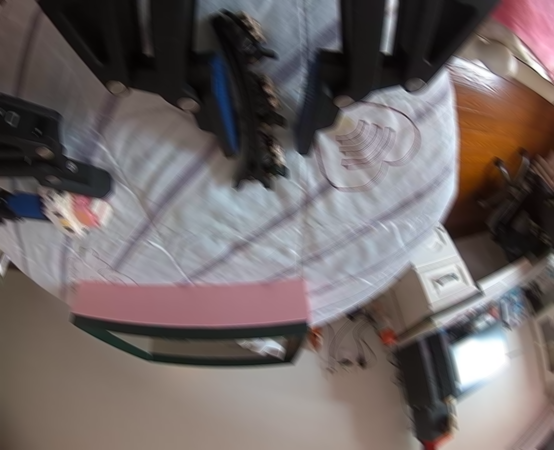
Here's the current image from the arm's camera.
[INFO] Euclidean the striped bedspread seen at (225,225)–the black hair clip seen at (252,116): 8 cm
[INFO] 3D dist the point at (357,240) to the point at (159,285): 20 cm
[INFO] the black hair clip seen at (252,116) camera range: 10 cm
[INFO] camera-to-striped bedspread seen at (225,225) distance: 16 cm
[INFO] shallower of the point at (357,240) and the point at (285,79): The point at (285,79)
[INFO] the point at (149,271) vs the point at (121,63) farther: The point at (149,271)
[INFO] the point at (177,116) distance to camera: 10 cm
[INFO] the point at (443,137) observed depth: 12 cm
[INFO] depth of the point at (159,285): 23 cm
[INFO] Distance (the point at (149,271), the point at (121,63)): 20 cm
